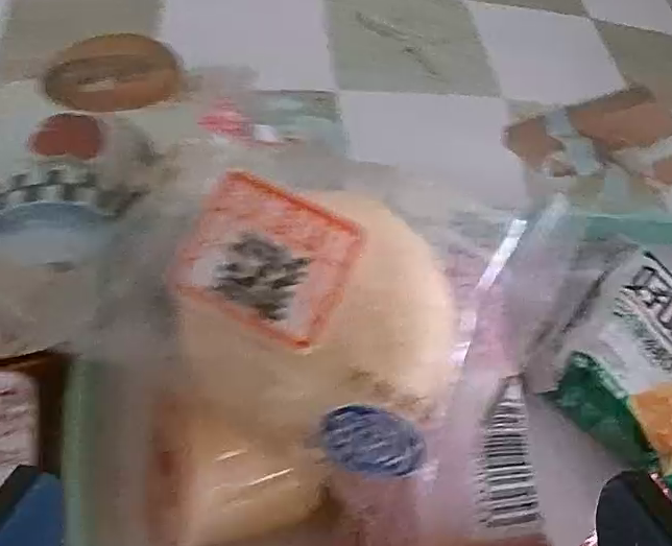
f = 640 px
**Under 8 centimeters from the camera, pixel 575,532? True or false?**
false

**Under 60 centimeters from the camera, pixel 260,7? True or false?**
true

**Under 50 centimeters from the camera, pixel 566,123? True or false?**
true

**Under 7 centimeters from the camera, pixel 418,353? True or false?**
false

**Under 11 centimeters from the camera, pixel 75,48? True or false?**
false

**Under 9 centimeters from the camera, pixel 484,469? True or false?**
false

